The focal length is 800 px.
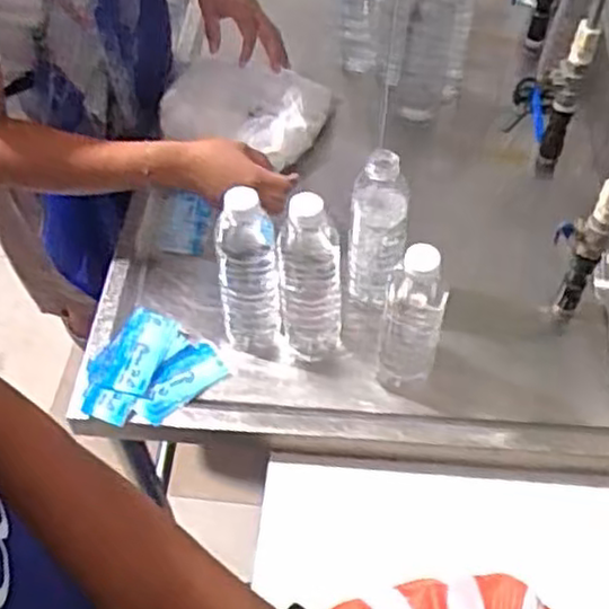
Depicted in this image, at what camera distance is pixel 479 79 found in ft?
4.261

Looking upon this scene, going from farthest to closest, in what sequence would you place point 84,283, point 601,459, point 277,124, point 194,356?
point 84,283, point 277,124, point 194,356, point 601,459

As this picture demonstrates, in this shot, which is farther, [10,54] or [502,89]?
[502,89]

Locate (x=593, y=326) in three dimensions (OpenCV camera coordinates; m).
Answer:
(0.335, 0.025, 0.906)

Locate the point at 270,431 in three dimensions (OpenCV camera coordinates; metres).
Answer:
(-0.035, 0.131, 0.816)

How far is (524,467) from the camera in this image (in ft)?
2.702

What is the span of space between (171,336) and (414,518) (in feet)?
1.082

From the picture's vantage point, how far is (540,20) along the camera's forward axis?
1.169 m

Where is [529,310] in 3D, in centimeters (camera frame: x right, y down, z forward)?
(26.2, 0.7, 91.7)

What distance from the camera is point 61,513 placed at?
456 millimetres

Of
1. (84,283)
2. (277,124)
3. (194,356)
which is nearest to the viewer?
(194,356)

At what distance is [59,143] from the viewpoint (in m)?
0.863

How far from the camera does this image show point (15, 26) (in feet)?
2.853

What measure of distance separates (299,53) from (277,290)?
1.777ft

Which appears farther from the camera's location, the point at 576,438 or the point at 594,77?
the point at 594,77

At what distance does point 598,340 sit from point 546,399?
0.379 ft

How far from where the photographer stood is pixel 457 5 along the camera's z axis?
3.242 feet

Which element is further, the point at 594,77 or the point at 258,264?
the point at 594,77

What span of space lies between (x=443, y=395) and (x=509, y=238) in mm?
412

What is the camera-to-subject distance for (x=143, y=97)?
3.574ft

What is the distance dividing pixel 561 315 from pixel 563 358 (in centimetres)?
5.2

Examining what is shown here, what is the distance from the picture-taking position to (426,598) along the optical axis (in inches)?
22.06

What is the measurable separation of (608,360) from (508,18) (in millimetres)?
613
